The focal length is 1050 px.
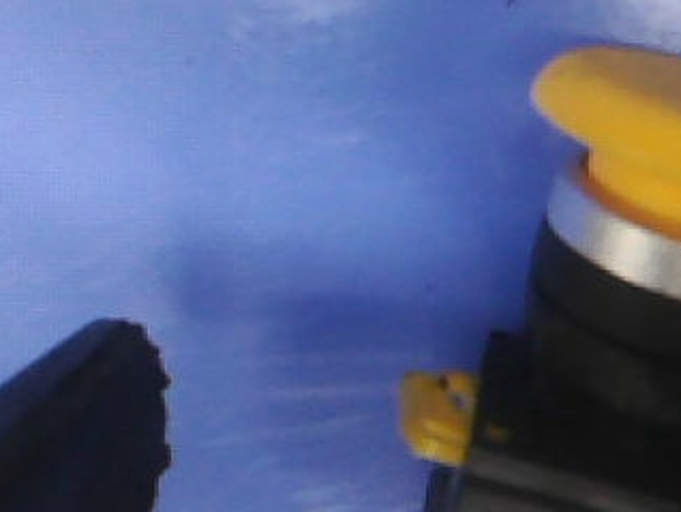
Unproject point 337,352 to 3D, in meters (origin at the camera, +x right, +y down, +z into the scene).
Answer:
(0.000, 0.012, 0.141)

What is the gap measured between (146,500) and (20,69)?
5.6cm

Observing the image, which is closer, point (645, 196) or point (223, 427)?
point (645, 196)

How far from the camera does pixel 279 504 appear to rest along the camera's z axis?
150 mm

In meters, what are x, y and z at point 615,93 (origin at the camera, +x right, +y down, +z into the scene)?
(0.027, -0.016, 0.102)

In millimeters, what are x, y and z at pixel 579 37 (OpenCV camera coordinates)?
(29, -26, 123)

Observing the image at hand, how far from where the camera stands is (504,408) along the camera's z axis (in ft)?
0.379

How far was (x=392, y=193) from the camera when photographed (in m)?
0.134

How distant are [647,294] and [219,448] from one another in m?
0.070

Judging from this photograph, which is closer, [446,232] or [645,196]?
[645,196]

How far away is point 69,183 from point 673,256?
0.080 meters

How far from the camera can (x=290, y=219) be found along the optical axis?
0.137 m

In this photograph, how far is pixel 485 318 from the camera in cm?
13.5

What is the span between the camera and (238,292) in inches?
5.58

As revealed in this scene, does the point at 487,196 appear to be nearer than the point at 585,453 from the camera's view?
No

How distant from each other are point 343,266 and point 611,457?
4.4cm

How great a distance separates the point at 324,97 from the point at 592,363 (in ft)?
0.159

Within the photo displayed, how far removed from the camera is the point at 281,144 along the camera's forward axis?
0.135 m

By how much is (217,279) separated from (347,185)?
0.071 feet

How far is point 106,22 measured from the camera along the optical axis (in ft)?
0.442

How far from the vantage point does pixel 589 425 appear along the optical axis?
0.112 metres
